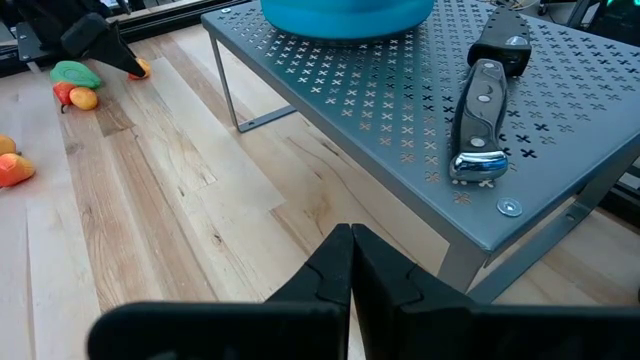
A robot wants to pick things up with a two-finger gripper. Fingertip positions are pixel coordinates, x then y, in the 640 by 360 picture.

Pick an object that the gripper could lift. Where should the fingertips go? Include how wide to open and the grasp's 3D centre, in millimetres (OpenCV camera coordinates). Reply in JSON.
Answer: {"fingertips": [[432, 112], [526, 126]], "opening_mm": 46, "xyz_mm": [82, -33, 168]}

